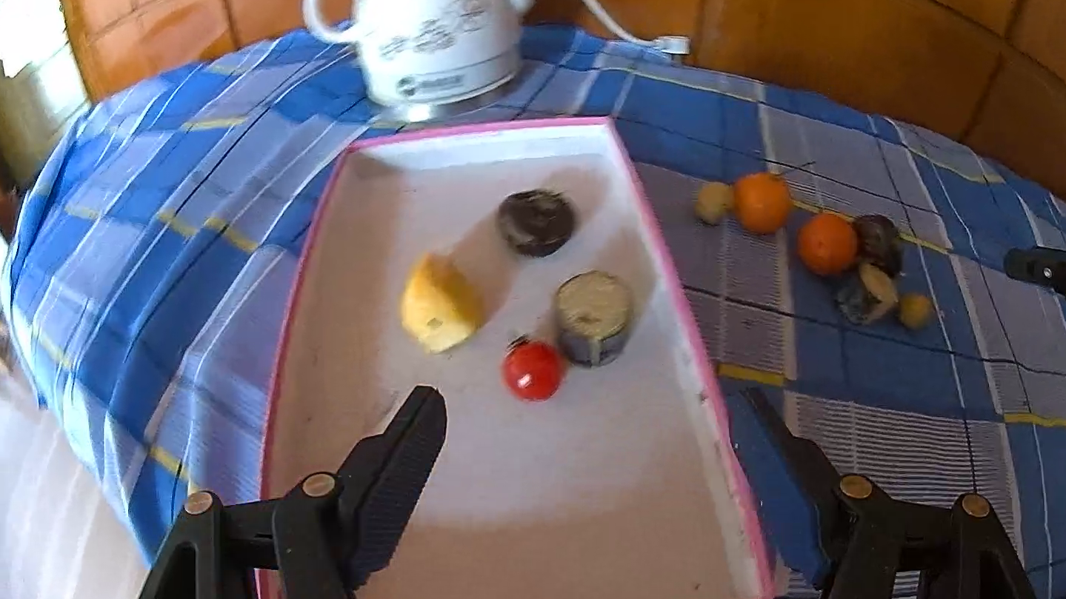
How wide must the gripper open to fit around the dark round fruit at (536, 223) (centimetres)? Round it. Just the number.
4

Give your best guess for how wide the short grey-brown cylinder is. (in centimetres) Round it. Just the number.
3

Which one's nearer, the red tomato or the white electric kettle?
red tomato

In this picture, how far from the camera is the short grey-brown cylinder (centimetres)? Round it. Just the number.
20

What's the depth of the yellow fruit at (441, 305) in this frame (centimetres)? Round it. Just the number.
20

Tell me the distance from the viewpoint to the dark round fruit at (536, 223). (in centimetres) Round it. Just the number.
24

